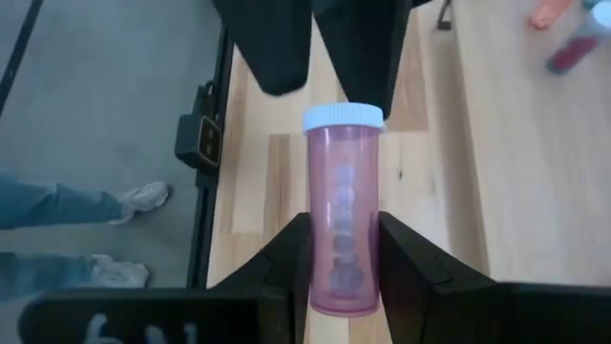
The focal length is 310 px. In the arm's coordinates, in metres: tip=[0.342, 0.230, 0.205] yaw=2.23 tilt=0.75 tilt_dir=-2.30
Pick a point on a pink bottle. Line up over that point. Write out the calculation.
Pink bottle: at (343, 210)
Going straight down, the gripper lands at: (340, 226)
Gap right in the picture ~ 0.002 m
Gap up in the picture ~ 0.001 m
Picture right, in the arm's axes = (cos(yaw), sin(yaw)) = (cos(2.23), sin(2.23)) = (-0.612, 0.790)
Picture up, in the arm's axes = (-sin(yaw), cos(yaw)) = (-0.790, -0.612)
Move = gap right * picture right + gap up * picture up = 0.002 * (-0.612, 0.790) + 0.001 * (-0.790, -0.612) = (-0.002, 0.001) m
New position = tip + move = (0.342, 0.230) + (-0.002, 0.001) = (0.340, 0.231) m
Length of the move = sqrt((-0.002)**2 + 0.001**2) = 0.002 m
Lined up already (within 0.02 m)? 0.002 < 0.02, so yes
